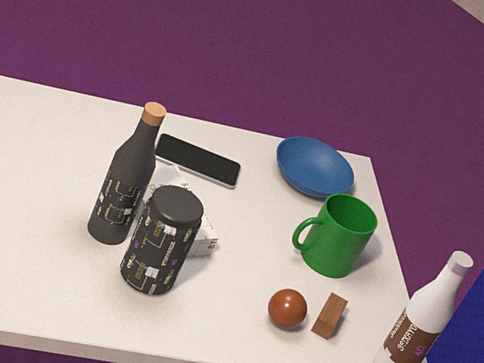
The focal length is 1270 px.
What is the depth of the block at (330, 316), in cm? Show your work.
Real size ~ 2.7 cm
Opposite edges: (320, 311), (337, 320)
Apparent size = sqrt((337 - 320)**2 + (320 - 311)**2) = 19 px
Depth = focal length * real size / apparent size = 1270 * 2.7 / 19 = 180.5 cm
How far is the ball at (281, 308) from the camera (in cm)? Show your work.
Real size ~ 5.6 cm
Opposite edges: (268, 308), (307, 308)
Apparent size = 307 - 268 = 39 px
Depth = focal length * real size / apparent size = 1270 * 5.6 / 39 = 182.4 cm
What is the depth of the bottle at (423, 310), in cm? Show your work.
Real size ~ 5.9 cm
Opposite edges: (409, 301), (446, 325)
Apparent size = sqrt((446 - 409)**2 + (325 - 301)**2) = 44 px
Depth = focal length * real size / apparent size = 1270 * 5.9 / 44 = 170.3 cm
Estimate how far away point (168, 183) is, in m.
1.913
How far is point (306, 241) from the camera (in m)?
1.945
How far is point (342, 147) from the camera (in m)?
3.454
